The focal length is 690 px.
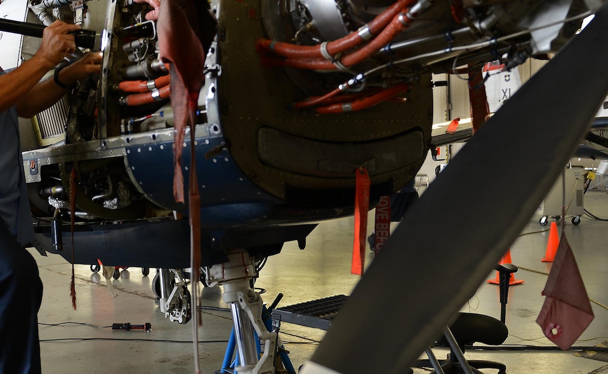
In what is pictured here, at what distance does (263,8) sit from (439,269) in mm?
1353

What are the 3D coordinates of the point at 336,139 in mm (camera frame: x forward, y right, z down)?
(2419, 109, -166)

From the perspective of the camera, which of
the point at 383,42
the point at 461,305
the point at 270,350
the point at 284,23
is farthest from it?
the point at 270,350

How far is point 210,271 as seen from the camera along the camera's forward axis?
9.56ft

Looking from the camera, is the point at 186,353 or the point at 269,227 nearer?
the point at 269,227

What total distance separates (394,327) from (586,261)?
28.8ft

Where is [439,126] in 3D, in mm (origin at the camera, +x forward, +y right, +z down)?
(12224, 2315, -1041)

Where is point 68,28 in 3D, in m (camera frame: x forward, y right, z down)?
(2.41, -0.84, -0.57)

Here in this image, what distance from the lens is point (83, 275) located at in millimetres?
9226

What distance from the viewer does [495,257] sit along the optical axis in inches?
42.5

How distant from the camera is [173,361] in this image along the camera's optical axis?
508 centimetres

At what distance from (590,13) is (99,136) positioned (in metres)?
1.70

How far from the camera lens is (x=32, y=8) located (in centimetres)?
303

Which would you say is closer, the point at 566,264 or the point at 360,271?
the point at 360,271

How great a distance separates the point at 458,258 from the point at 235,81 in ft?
3.97

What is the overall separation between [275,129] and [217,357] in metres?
3.42

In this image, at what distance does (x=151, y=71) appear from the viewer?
238 cm

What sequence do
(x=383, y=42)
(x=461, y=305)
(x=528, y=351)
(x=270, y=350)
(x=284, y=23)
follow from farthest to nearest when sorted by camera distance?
(x=528, y=351), (x=270, y=350), (x=284, y=23), (x=383, y=42), (x=461, y=305)

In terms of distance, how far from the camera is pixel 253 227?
9.14ft

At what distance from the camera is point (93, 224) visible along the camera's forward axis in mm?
3163

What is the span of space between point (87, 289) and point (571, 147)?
767 centimetres

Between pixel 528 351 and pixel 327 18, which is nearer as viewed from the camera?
pixel 327 18

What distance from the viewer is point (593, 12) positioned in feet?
4.91
